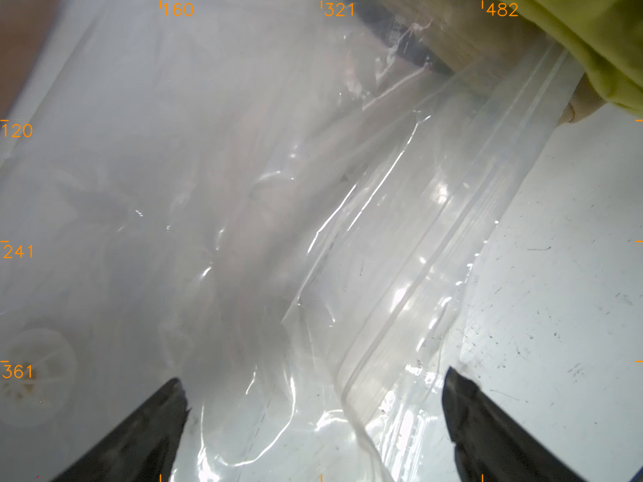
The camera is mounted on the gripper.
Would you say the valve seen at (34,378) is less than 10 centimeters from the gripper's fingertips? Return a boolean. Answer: False
